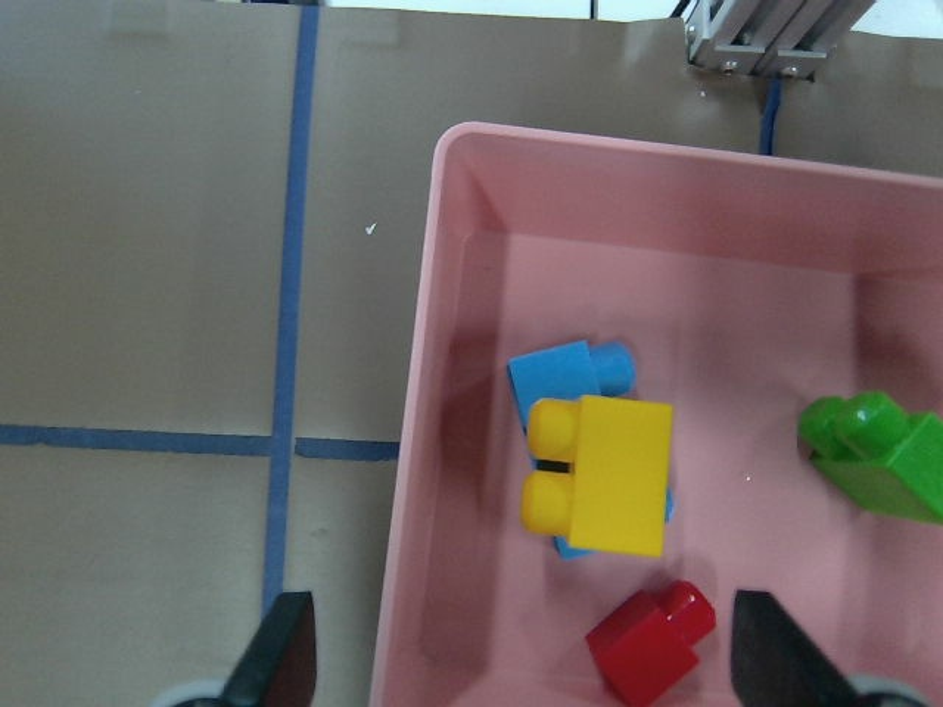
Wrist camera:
side offset from the jaws to the red block at (640, 647):
Right 6.1 cm
end effector approach distance the red block at (640, 647):
13.9 cm
Own-frame vertical TCP shift toward the red block at (640, 647):
Down
